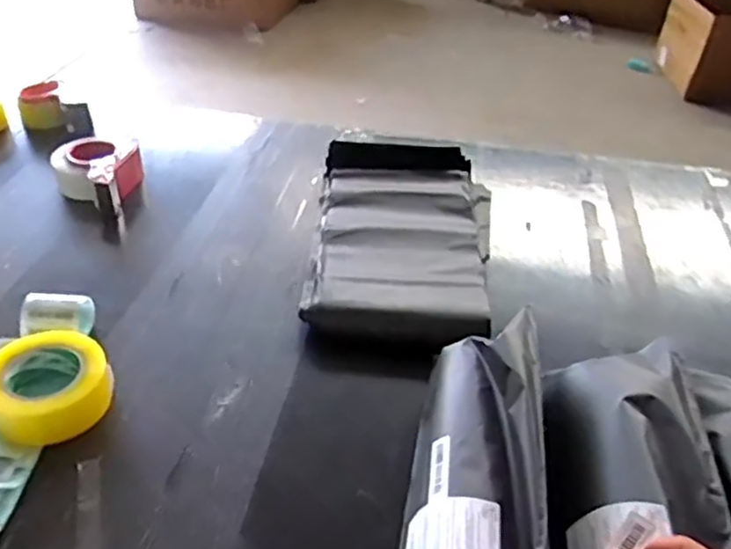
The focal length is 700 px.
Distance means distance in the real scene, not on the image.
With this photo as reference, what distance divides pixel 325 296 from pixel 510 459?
34.3 cm

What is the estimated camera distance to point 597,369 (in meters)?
0.736

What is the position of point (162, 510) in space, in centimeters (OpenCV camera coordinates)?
(-19.4, 22.6, 65.6)

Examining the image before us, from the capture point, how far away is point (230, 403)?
776 mm

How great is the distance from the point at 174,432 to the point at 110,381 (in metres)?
0.094

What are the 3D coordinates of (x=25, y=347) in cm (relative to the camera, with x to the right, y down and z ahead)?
(-37.0, 8.0, 74.9)

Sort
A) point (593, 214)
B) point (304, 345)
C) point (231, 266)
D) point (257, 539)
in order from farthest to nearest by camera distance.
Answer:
point (593, 214), point (231, 266), point (304, 345), point (257, 539)

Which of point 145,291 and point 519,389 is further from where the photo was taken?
point 145,291

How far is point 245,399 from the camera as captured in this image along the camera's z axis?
2.566ft

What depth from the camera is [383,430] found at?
2.485 ft

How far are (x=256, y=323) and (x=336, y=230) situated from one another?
7.80 inches

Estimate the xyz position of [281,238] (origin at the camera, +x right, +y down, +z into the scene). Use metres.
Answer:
(-0.126, -0.053, 1.048)

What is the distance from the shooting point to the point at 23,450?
69.5cm

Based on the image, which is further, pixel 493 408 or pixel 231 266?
pixel 231 266

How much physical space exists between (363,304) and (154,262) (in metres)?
0.372

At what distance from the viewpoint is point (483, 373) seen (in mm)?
713

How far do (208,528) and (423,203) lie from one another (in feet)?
1.934

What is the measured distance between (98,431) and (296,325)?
0.886 feet

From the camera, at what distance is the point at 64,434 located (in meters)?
0.707

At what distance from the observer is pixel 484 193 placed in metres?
1.191

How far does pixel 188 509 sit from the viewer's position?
25.97 inches

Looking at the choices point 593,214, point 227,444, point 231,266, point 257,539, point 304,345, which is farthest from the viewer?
point 593,214

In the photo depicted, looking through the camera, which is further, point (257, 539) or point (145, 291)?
point (145, 291)
